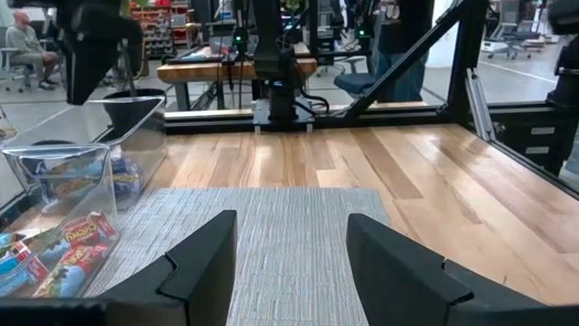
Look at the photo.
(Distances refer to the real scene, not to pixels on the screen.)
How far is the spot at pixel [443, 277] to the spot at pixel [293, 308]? Taking depth into account, the spot at pixel [443, 277] and the spot at pixel [293, 308] are 26.2cm apart.
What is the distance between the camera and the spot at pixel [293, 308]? The range from the camera to the spot at pixel [293, 308] is 30.8cm.
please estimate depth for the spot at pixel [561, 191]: The scene depth at the spot at pixel [561, 191] is 49.1cm.
